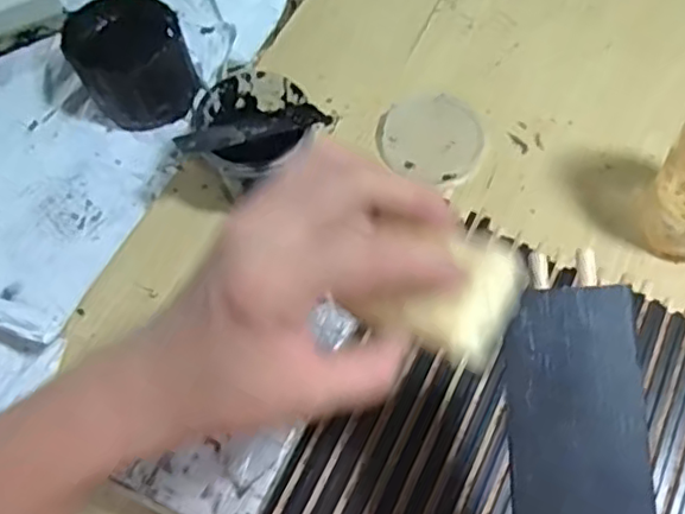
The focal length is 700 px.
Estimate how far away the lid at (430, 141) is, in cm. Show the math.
Edge pixels: (376, 141), (485, 141)
Real size ~ 8.9 cm
Apparent size = 485 - 376 = 109 px
Distance = focal length * real size / apparent size = 700 * 8.9 / 109 = 57.2 cm
